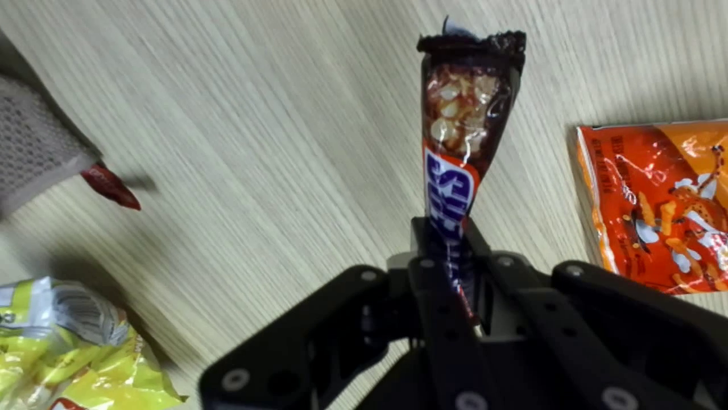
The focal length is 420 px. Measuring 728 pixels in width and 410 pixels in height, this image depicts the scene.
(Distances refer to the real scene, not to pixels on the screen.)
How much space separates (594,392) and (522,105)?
0.581ft

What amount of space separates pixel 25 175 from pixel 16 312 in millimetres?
78

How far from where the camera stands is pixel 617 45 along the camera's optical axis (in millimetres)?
206

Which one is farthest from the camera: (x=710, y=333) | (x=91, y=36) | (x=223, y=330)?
(x=223, y=330)

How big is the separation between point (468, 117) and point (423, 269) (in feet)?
0.16

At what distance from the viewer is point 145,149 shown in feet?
0.78

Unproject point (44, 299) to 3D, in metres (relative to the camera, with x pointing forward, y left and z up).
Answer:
(0.227, 0.177, -0.054)

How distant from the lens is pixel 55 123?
0.736 feet

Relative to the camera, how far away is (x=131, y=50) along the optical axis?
21.1cm

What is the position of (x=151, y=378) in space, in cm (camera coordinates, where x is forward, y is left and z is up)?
(28.2, 14.7, -12.1)

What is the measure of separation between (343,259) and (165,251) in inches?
4.54

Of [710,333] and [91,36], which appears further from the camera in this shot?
[91,36]

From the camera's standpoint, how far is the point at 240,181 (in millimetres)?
244

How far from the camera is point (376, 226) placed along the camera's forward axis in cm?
25.7

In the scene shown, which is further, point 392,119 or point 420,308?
point 392,119

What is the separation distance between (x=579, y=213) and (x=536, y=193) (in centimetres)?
3.1

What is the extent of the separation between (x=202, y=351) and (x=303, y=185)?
6.40 inches

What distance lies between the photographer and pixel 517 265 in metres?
0.12

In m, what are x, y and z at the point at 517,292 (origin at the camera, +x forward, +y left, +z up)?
(0.105, -0.038, -0.023)

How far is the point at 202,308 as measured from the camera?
0.956 ft

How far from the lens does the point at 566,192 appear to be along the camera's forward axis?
0.797ft

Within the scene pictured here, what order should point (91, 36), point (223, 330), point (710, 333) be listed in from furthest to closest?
point (223, 330)
point (91, 36)
point (710, 333)

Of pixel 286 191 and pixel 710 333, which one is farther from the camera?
pixel 286 191
